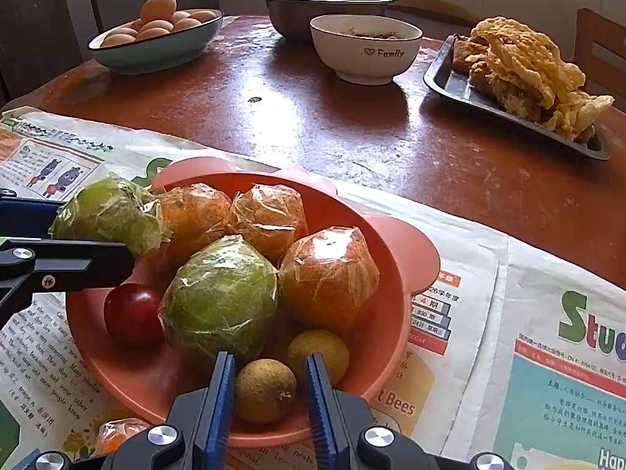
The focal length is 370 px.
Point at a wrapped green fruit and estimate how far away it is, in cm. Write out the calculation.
Pixel: (220, 296)
Edges: (173, 278), (276, 314)
Apparent size = √((276 − 173)² + (314 − 278)²) = 109 px
Physical size ≈ 4.1 cm
Depth = focal length × physical size ÷ apparent size = 370 × 4.1 ÷ 109 = 13.9 cm
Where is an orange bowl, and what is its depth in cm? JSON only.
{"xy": [401, 292], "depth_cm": 14.4}
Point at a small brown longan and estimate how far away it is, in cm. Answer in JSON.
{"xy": [265, 391], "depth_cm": 12.4}
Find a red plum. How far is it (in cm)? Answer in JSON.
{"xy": [132, 314], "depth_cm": 15.0}
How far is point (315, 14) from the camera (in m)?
0.36
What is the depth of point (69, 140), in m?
0.29
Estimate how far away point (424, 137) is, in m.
0.27
